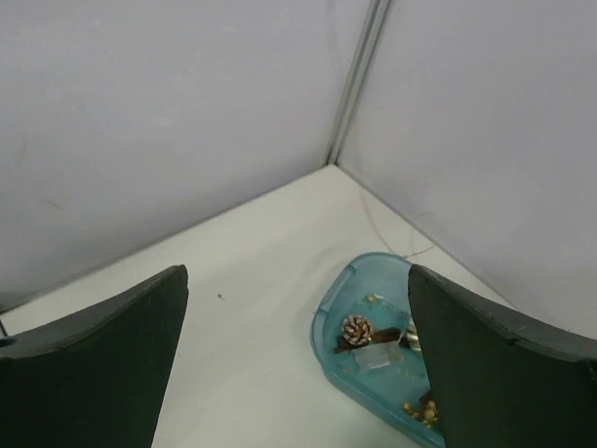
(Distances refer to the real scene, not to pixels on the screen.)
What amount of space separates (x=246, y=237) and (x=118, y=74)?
0.349 meters

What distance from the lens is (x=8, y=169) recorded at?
1.536ft

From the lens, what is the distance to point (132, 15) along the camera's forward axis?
1.466 ft

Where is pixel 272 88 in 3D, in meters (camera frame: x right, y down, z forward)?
(-0.048, -0.242, 0.679)

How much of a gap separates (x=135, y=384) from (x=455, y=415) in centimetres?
8.7

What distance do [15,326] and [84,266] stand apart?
14.2 cm

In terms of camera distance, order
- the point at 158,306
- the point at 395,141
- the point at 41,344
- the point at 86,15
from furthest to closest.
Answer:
the point at 395,141
the point at 86,15
the point at 158,306
the point at 41,344

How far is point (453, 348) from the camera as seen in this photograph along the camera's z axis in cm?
10.4

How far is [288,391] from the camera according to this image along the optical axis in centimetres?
53.6

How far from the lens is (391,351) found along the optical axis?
60.7cm

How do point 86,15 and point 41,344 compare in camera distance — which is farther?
point 86,15

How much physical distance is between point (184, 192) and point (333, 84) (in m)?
0.372

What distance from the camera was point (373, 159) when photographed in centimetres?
87.7

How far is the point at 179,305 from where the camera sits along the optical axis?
0.454ft

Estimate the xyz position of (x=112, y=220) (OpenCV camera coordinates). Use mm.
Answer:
(-313, -7, 633)

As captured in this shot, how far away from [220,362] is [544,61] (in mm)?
648

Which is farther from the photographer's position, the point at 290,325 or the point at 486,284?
the point at 486,284

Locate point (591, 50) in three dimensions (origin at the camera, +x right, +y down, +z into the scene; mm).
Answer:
(396, -235, 515)

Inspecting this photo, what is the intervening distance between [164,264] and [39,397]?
2.015ft

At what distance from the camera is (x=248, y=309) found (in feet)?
2.027

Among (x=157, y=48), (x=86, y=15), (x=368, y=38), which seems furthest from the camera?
(x=368, y=38)

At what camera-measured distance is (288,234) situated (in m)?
0.752
